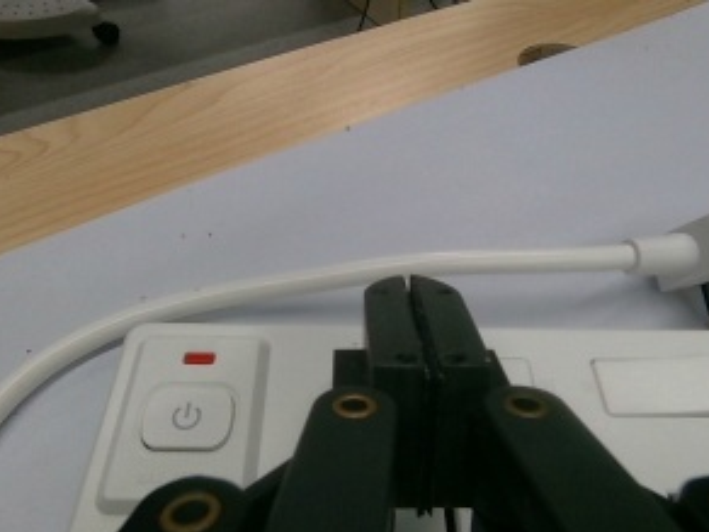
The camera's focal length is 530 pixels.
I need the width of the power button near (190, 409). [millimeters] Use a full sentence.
Side to side, the width of the power button near (190, 409) is about 17 mm.
